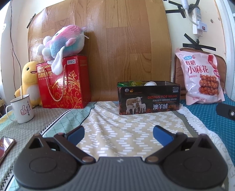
depth reading for the black tin located at (149, 98) - 308 mm
breadth of the black tin located at (149, 98) - 87 mm
